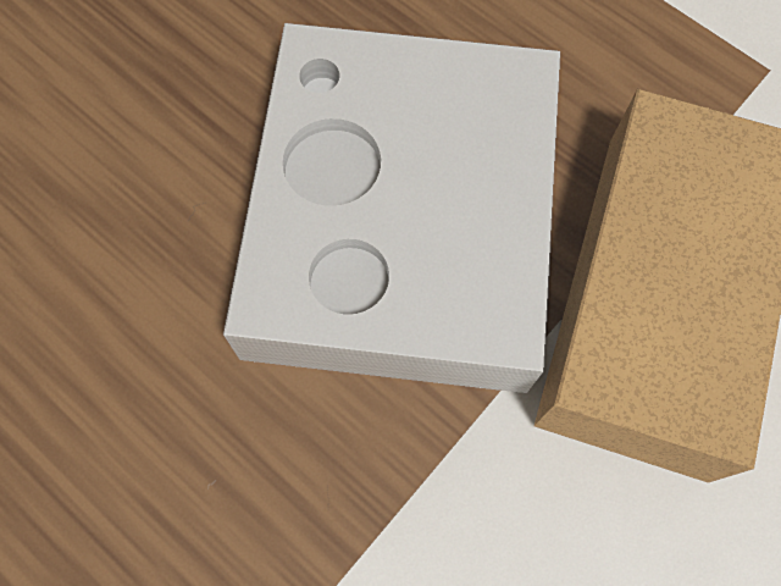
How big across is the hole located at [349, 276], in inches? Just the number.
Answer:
0.9
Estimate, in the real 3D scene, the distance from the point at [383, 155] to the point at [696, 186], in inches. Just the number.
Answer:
3.8
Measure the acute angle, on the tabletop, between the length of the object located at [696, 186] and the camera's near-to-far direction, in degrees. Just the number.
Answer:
17
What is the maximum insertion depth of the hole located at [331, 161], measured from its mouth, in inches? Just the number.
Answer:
0.3
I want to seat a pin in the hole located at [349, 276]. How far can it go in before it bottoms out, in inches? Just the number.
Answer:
0.3
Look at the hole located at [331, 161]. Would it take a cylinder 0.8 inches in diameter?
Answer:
yes
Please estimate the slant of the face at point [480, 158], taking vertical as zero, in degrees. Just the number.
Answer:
90
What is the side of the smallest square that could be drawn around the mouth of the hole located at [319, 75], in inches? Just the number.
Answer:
0.5
